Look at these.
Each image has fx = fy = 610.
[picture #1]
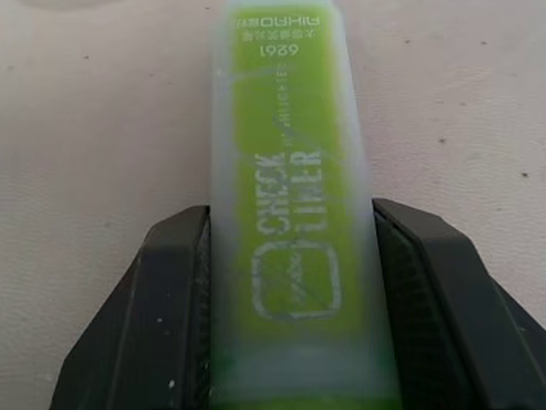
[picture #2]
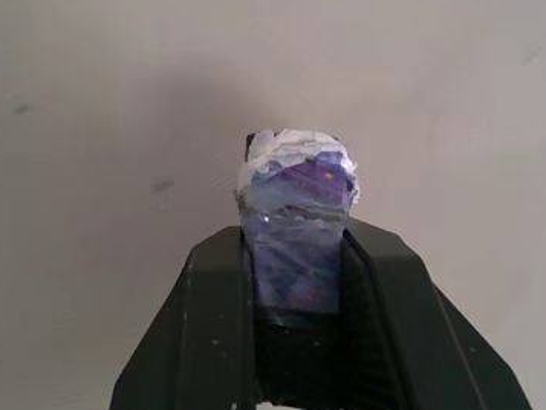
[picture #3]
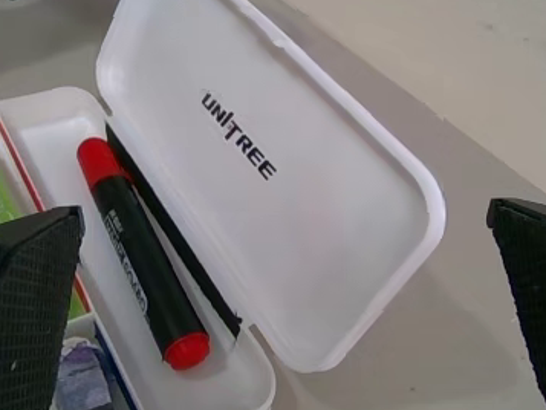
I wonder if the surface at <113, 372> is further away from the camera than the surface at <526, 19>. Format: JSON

{"result": false}

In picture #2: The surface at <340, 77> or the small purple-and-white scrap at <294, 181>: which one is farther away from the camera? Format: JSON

{"result": "surface at <340, 77>"}

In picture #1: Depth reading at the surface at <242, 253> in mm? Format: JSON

{"result_mm": 85}

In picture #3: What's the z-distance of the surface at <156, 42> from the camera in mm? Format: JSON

{"result_mm": 266}

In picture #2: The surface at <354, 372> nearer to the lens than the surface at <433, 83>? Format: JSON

{"result": true}

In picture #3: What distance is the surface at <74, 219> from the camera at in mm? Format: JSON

{"result_mm": 100}

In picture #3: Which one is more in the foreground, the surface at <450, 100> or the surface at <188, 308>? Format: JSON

{"result": "surface at <188, 308>"}

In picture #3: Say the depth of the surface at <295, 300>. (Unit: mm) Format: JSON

{"result_mm": 215}

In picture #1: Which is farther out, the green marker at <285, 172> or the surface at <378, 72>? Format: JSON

{"result": "surface at <378, 72>"}

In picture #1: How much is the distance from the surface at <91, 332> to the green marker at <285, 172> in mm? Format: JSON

{"result_mm": 39}

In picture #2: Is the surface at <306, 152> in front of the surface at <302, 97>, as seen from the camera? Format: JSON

{"result": true}

